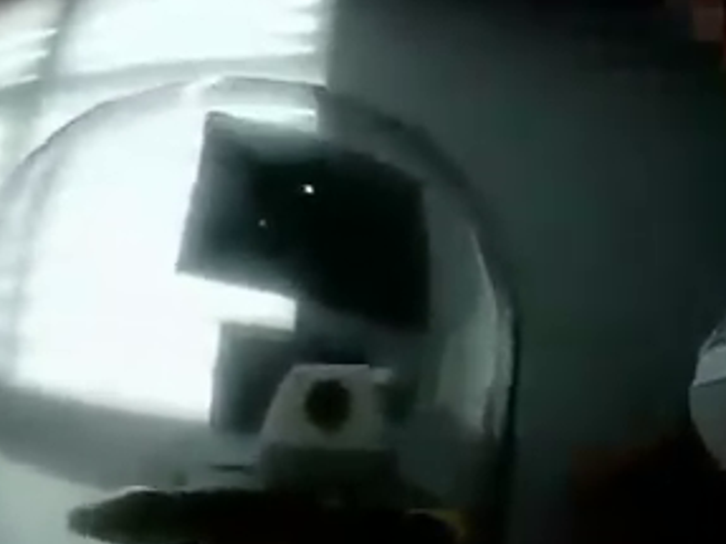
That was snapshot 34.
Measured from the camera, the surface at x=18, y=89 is 1.82 m away.
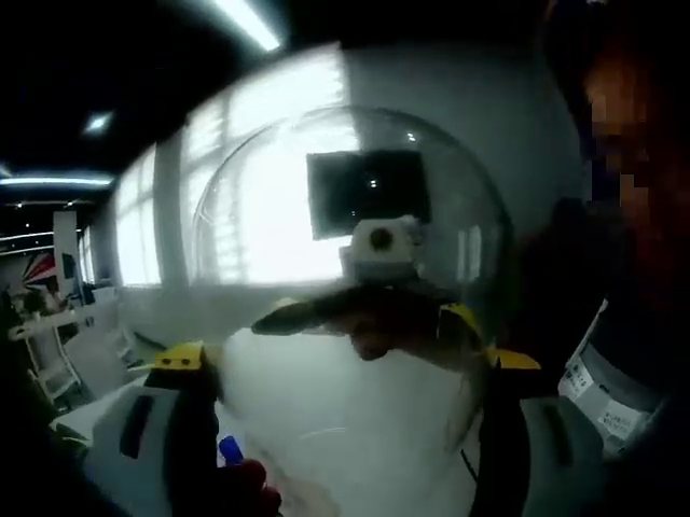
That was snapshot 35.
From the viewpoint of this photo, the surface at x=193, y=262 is 1.74 m away.
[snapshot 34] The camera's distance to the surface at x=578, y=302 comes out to 1.38 m.
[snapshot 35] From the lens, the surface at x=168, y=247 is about 1.83 m away.
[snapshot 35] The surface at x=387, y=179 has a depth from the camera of 1.05 m.
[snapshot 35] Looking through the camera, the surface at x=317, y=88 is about 1.40 m away.
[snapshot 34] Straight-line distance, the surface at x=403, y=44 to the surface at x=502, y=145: 0.50 m.
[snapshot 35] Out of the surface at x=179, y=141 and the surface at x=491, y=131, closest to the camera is the surface at x=491, y=131.
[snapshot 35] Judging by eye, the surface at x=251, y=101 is 1.55 m from the camera.
